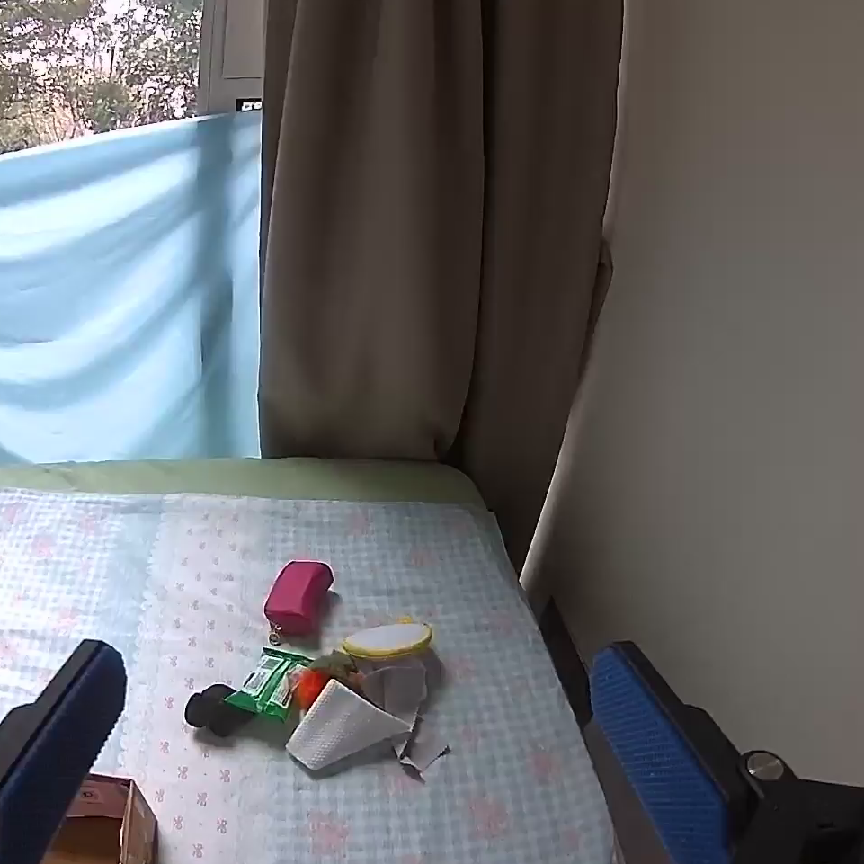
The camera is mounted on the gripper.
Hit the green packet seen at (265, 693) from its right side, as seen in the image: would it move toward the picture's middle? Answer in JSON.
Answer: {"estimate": "no"}
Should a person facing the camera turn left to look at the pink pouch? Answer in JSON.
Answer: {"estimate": "no"}
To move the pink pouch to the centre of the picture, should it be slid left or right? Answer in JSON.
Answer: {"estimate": "right"}
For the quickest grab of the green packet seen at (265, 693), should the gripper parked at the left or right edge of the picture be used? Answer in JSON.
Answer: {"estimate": "left"}
